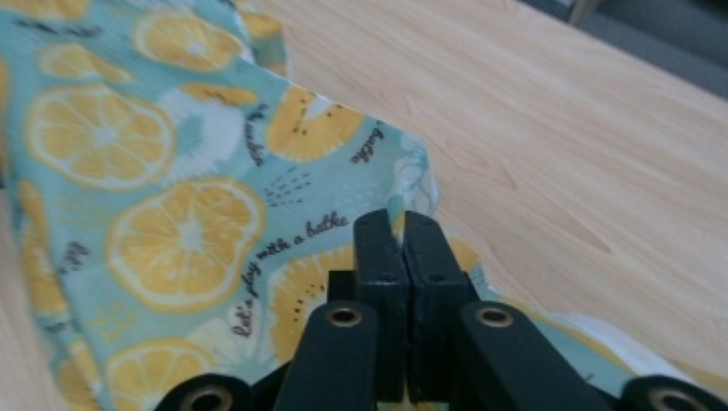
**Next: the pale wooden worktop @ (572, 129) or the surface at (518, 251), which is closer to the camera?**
surface at (518, 251)

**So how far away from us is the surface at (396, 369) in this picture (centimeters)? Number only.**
7.9

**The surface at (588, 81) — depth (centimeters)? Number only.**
36.4

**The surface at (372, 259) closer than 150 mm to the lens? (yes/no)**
Yes.

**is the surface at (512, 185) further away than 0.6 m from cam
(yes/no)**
No.

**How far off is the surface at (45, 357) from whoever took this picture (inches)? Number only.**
9.3

